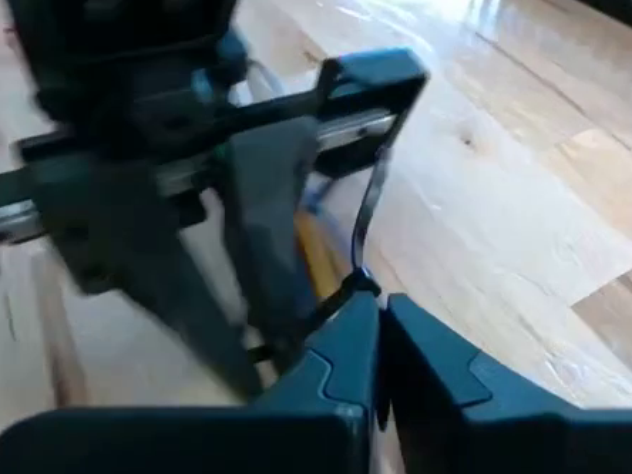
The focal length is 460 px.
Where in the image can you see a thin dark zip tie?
(370, 212)

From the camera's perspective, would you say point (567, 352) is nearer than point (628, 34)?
Yes

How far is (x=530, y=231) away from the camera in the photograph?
18.6cm

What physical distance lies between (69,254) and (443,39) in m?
0.236

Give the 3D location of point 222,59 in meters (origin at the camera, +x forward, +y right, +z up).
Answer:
(0.131, -0.026, 0.050)

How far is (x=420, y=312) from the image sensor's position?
0.295 ft

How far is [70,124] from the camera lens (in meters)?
0.125

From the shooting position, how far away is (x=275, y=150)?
0.438 feet

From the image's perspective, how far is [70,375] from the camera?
0.161 meters

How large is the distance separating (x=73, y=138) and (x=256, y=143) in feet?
0.155

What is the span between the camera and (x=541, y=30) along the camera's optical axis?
272 millimetres

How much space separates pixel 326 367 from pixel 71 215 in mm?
81

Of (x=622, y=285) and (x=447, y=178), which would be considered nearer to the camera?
(x=622, y=285)

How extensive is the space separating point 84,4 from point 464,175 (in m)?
0.159

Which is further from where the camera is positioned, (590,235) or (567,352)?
(590,235)

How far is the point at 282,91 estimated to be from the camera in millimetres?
247

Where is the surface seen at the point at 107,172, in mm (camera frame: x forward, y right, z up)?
(116, -51, 16)

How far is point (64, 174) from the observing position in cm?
11.5
